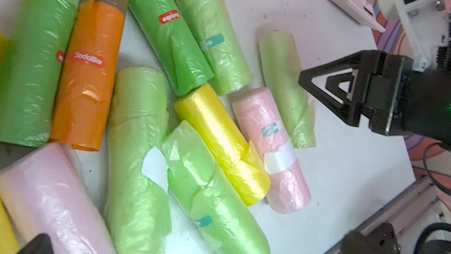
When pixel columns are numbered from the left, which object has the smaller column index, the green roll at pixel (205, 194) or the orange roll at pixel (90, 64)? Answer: the orange roll
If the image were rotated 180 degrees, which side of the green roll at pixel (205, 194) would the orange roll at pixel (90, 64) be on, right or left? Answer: right
